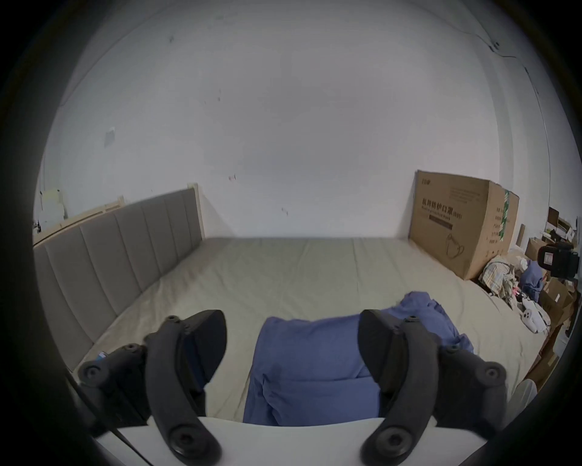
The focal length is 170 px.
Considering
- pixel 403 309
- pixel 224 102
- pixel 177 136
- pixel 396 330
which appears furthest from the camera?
pixel 177 136

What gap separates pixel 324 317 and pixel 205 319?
475 millimetres

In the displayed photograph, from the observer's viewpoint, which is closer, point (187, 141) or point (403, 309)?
point (403, 309)

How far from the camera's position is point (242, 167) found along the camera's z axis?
998 millimetres

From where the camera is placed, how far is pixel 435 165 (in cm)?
91.9

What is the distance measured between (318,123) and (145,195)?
140.8 centimetres

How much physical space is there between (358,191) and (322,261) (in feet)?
1.762

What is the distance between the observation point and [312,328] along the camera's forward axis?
434 mm

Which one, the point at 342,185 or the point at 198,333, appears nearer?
the point at 198,333

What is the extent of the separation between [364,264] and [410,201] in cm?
67.9

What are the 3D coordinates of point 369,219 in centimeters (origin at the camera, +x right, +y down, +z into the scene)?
(53.2, -9.8, 108.9)

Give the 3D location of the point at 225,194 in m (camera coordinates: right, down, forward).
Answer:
(-0.429, -0.254, 1.059)

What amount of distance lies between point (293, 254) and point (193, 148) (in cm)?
96.0

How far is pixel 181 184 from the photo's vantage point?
40.58 inches

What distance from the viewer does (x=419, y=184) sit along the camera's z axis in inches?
37.24

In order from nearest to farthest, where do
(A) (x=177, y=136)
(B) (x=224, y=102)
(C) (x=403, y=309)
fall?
(C) (x=403, y=309) < (B) (x=224, y=102) < (A) (x=177, y=136)

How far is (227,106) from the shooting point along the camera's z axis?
0.853 metres

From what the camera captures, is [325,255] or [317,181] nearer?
[325,255]

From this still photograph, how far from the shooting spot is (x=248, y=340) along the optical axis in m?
0.396

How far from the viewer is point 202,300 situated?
0.532 meters

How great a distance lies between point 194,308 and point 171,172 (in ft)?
3.349

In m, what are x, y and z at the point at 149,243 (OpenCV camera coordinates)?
(-0.627, 0.042, 0.593)

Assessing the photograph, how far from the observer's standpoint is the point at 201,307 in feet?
1.633
